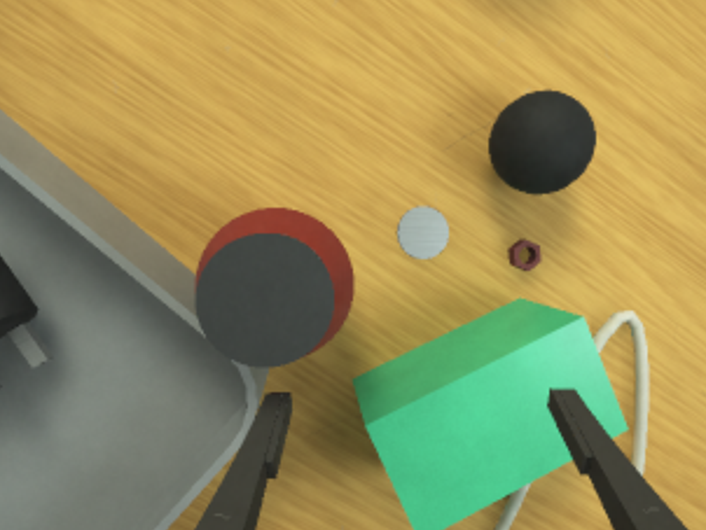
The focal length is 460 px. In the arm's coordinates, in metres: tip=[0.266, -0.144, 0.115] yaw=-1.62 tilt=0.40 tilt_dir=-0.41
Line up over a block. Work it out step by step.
Block: at (480, 409)
Spot straight below the gripper: (373, 329)
Error right in the image: about 0.031 m
Error up in the image: about -0.019 m
Image right, in the arm's axes = (cos(yaw), sin(yaw)) = (cos(-1.62), sin(-1.62)) = (-0.049, -0.999)
Image up, in the arm's axes = (-sin(yaw), cos(yaw)) = (0.999, -0.049)
Move = error right * image right + error up * image up = 0.031 * (-0.049, -0.999) + (-0.019) * (0.999, -0.049) = (-0.020, -0.030) m
Goal = tip + move = (0.266, -0.144) + (-0.020, -0.030) = (0.246, -0.174) m
Length of the move = sqrt((-0.020)^2 + (-0.030)^2) = 0.036 m
Lined up before the move (within 0.02 m)? 0.036 >= 0.02, so no
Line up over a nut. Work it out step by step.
Nut: at (531, 255)
Spot straight below the gripper: (373, 329)
Error right in the image: about 0.075 m
Error up in the image: about 0.033 m
Image right, in the arm's axes = (cos(yaw), sin(yaw)) = (cos(-1.62), sin(-1.62)) = (-0.049, -0.999)
Image up, in the arm's axes = (-sin(yaw), cos(yaw)) = (0.999, -0.049)
Move = error right * image right + error up * image up = 0.075 * (-0.049, -0.999) + 0.033 * (0.999, -0.049) = (0.029, -0.077) m
Goal = tip + move = (0.266, -0.144) + (0.029, -0.077) = (0.295, -0.221) m
Length of the move = sqrt(0.029^2 + (-0.077)^2) = 0.082 m
Lined up before the move (within 0.02 m)? 0.082 >= 0.02, so no
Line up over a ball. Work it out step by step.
Ball: at (541, 141)
Spot straight below the gripper: (373, 329)
Error right in the image: about 0.060 m
Error up in the image: about 0.078 m
Image right, in the arm's axes = (cos(yaw), sin(yaw)) = (cos(-1.62), sin(-1.62)) = (-0.049, -0.999)
Image up, in the arm's axes = (-sin(yaw), cos(yaw)) = (0.999, -0.049)
Move = error right * image right + error up * image up = 0.060 * (-0.049, -0.999) + 0.078 * (0.999, -0.049) = (0.075, -0.064) m
Goal = tip + move = (0.266, -0.144) + (0.075, -0.064) = (0.341, -0.208) m
Length of the move = sqrt(0.075^2 + (-0.064)^2) = 0.099 m
Lined up before the move (within 0.02 m)? 0.099 >= 0.02, so no
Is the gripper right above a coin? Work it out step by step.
Coin: at (421, 232)
Spot straight below the gripper: (373, 329)
Error right in the image: about 0.022 m
Error up in the image: about 0.044 m
Image right, in the arm's axes = (cos(yaw), sin(yaw)) = (cos(-1.62), sin(-1.62)) = (-0.049, -0.999)
Image up, in the arm's axes = (-sin(yaw), cos(yaw)) = (0.999, -0.049)
Move = error right * image right + error up * image up = 0.022 * (-0.049, -0.999) + 0.044 * (0.999, -0.049) = (0.043, -0.024) m
Goal = tip + move = (0.266, -0.144) + (0.043, -0.024) = (0.309, -0.168) m
Length of the move = sqrt(0.043^2 + (-0.024)^2) = 0.049 m
Lined up (within 0.02 m)? 0.049 >= 0.02, so no
